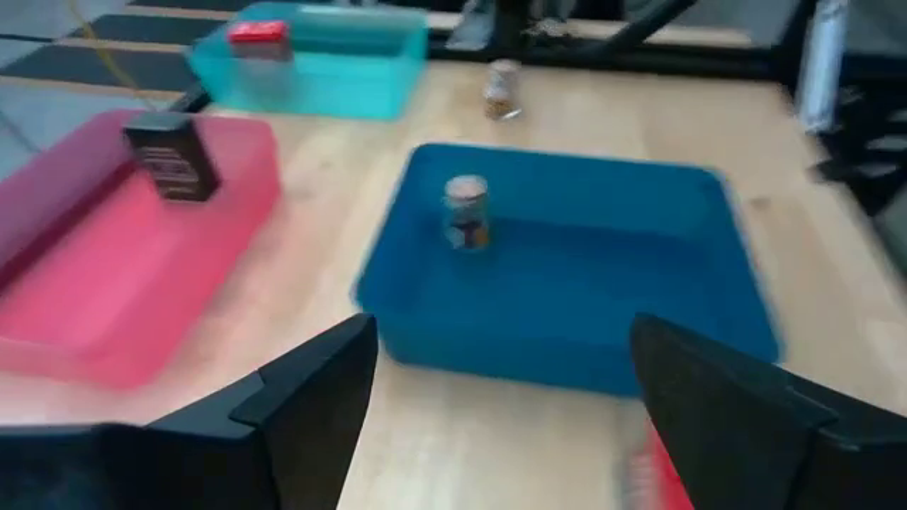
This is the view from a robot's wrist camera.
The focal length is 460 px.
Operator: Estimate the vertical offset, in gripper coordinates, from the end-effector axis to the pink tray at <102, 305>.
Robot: Down 10 centimeters
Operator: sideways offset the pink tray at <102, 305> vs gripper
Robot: Left 29 centimeters
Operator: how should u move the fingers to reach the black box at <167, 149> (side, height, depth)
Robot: Left 27 centimeters, up 1 centimeter, forward 31 centimeters
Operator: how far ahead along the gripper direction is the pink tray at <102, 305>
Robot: 23 centimeters
